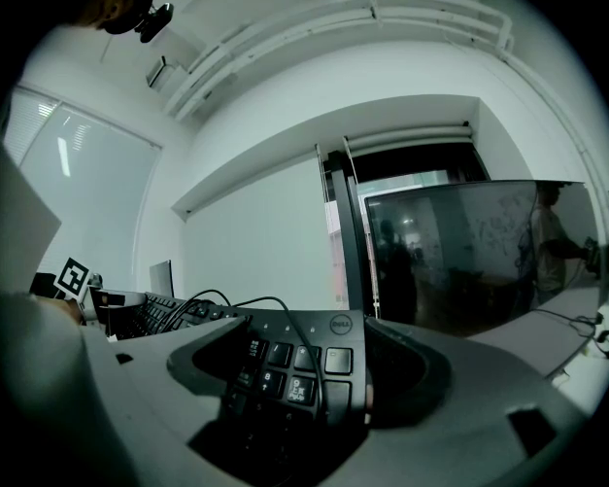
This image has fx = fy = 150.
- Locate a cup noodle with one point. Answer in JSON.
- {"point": null}
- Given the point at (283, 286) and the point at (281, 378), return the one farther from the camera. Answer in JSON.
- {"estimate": "point at (283, 286)"}
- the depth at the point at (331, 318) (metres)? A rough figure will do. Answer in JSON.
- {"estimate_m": 0.10}
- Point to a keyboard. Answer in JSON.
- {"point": [296, 375]}
